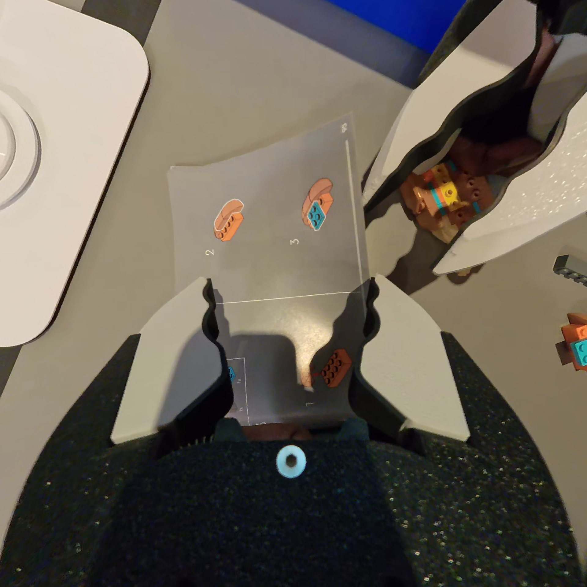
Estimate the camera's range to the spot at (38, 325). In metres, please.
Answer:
0.159
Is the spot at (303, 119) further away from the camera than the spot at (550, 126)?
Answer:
yep
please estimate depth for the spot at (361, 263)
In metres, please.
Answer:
0.153
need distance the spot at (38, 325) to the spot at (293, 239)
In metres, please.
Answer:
0.174
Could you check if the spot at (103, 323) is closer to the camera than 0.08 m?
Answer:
nope
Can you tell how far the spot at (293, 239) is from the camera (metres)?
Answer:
0.162
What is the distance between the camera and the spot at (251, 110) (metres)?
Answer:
0.175
